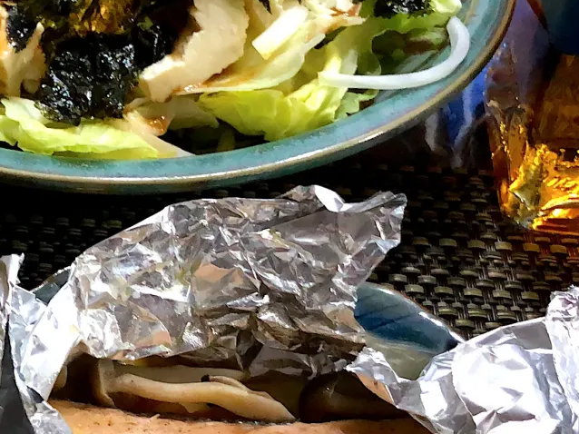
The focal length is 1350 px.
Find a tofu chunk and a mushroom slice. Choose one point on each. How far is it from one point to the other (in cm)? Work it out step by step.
Tofu chunk: pixel (201, 44), depth ≈ 45.5 cm
Mushroom slice: pixel (187, 389), depth ≈ 36.6 cm
Offset in the image plane ≈ 11.4 cm
Depth offset = 45.5 - 36.6 = 8.9 cm
Distance = sqrt(offset in the image plane^2 + depth offset^2) = sqrt(11.4^2 + 8.9^2) = 14.5 cm
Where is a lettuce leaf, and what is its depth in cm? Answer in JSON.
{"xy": [54, 134], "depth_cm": 42.6}
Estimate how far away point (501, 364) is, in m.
0.358
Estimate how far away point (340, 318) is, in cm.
37.9
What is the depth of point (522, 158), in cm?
47.8
